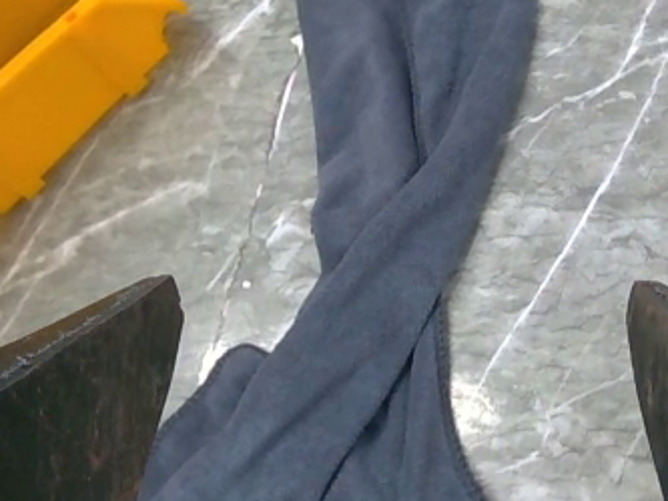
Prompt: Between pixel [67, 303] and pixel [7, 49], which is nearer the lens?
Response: pixel [67, 303]

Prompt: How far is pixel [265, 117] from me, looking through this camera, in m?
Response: 0.477

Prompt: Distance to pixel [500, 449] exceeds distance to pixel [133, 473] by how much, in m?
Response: 0.231

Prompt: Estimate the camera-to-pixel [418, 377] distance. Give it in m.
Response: 0.381

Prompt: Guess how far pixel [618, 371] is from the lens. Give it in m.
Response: 0.361

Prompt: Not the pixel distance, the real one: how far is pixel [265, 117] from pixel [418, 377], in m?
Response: 0.189

